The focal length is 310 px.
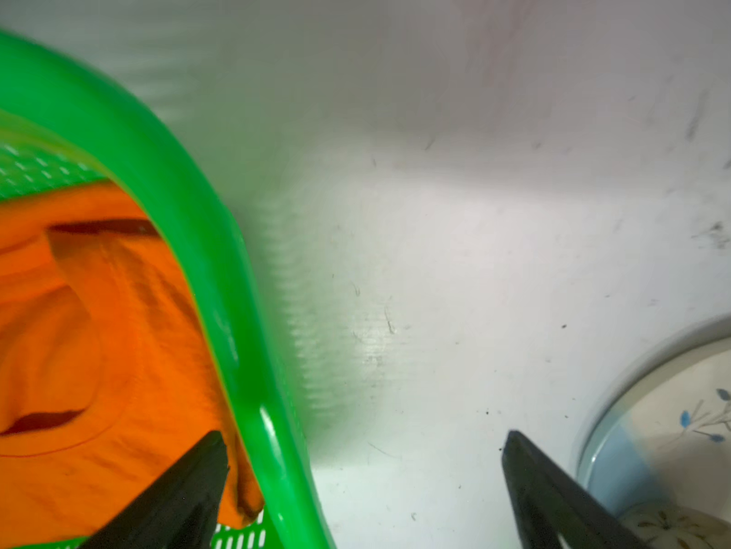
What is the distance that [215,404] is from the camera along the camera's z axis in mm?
171

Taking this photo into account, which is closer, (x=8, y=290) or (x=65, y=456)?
(x=8, y=290)

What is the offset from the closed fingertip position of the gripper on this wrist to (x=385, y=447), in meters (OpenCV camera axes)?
(0.015, 0.063, 0.122)

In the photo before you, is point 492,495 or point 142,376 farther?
point 492,495

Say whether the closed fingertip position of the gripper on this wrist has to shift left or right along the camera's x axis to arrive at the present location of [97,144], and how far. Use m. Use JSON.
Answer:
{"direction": "left", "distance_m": 0.059}

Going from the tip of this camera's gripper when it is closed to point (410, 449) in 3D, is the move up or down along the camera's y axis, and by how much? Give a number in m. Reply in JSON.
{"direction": "down", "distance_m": 0.066}

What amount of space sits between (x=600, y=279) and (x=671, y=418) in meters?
0.112

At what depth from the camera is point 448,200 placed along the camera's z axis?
167mm

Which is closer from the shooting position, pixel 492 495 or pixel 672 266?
pixel 672 266

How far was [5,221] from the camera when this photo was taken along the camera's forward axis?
0.442 ft

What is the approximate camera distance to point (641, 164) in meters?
0.166

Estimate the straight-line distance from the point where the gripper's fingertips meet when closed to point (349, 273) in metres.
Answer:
0.096

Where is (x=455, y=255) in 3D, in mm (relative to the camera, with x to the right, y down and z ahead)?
(52, -10, 176)

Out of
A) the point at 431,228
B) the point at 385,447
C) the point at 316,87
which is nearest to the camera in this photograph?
the point at 316,87

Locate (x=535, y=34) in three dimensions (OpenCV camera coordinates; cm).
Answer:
(8.0, -10.6, 14.5)

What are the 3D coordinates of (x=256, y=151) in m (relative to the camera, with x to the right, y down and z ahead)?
(-0.055, -0.058, 0.155)

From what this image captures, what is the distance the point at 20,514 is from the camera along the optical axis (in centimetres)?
18.6

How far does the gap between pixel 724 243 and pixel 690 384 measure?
85mm

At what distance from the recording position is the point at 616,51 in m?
0.149

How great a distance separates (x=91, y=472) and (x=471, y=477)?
0.815ft

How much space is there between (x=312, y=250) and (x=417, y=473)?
0.564ft

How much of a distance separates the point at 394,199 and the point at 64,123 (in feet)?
0.421

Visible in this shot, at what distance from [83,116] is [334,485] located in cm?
24.2

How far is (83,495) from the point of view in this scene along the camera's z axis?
186 mm

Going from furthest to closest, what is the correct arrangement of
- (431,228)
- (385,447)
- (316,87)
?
1. (385,447)
2. (431,228)
3. (316,87)

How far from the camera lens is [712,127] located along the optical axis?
0.531 ft

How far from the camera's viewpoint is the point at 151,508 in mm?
65
